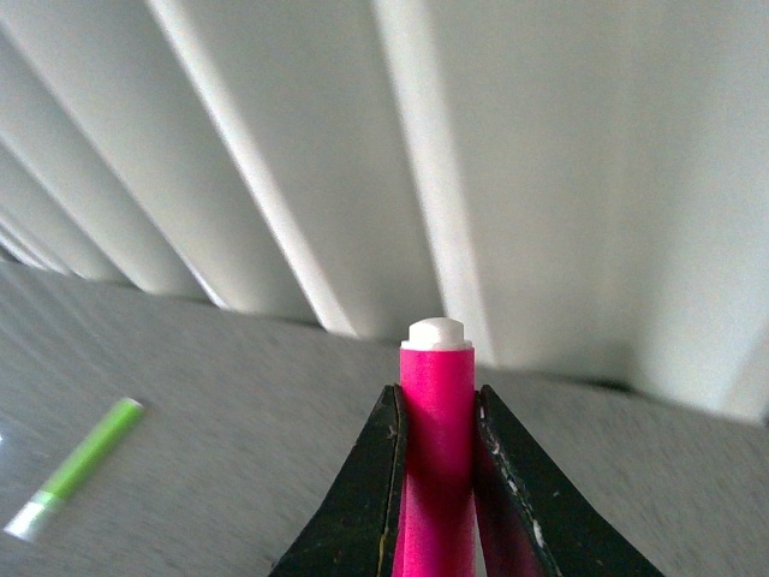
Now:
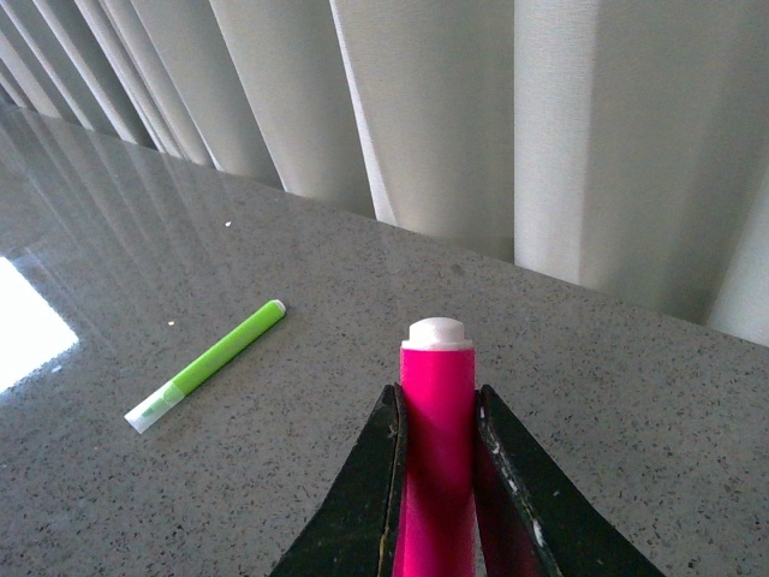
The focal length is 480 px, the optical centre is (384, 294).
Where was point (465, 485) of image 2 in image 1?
on the gripper
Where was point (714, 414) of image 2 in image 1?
hidden
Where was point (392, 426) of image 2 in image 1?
on the gripper
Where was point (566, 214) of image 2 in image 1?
hidden
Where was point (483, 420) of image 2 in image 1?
on the gripper
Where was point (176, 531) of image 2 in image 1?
out of view
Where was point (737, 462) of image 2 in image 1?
hidden
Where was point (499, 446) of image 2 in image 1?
on the gripper
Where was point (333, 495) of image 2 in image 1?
on the gripper
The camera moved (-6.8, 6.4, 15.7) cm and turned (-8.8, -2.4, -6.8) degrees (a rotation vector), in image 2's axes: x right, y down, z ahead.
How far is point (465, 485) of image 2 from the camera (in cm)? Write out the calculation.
In image 1: it moves with the camera, so can't triangulate
Depth by eye ≈ 8.7 cm
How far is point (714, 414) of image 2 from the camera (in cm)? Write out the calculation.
In image 1: hidden, so can't triangulate
Depth by eye ≈ 25.7 cm
